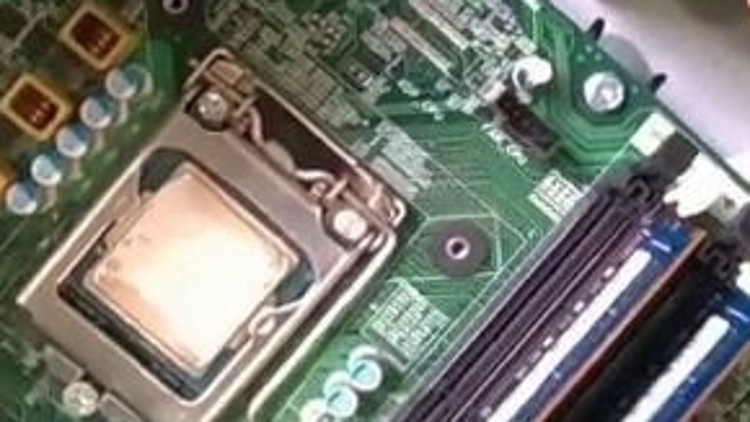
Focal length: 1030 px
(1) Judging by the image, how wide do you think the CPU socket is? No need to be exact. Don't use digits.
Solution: three inches
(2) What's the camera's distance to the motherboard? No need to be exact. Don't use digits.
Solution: eight inches
